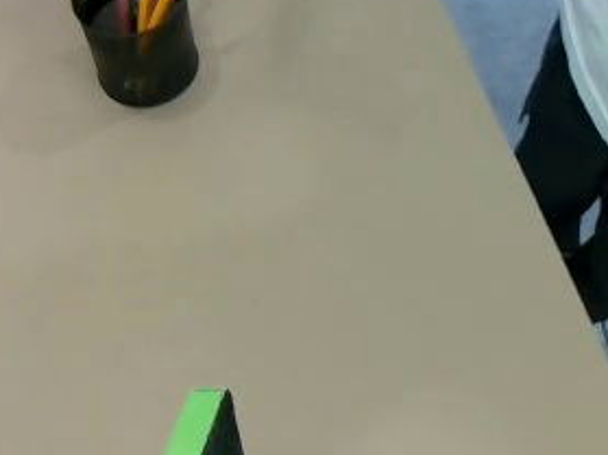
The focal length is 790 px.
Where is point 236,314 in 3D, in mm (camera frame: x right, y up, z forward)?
(-48, -60, 547)

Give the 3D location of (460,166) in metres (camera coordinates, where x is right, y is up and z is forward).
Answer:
(0.118, 0.046, 0.589)

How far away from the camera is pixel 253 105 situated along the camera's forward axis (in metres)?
0.606

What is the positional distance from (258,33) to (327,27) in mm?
57

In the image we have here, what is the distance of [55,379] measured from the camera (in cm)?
52.8

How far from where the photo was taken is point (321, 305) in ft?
1.804

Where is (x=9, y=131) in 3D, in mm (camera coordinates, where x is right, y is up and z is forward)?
(-234, 72, 595)

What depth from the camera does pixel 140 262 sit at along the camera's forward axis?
55.9cm

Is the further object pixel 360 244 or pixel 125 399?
pixel 360 244

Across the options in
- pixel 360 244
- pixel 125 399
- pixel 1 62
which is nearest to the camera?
pixel 125 399

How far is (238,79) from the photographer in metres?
0.614

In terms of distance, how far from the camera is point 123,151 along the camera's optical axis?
23.23 inches

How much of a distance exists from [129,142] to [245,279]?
14.1cm

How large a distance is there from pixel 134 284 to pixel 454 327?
8.96 inches

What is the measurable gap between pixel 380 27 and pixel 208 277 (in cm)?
25.0

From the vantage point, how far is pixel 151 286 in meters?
0.554

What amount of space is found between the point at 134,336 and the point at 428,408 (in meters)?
0.207

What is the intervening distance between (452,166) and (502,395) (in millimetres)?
176

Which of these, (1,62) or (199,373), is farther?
(1,62)

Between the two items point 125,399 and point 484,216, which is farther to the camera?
point 484,216

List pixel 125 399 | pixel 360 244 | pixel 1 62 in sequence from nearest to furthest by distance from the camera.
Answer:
pixel 125 399, pixel 360 244, pixel 1 62

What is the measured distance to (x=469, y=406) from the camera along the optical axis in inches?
20.65

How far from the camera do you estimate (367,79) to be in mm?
615
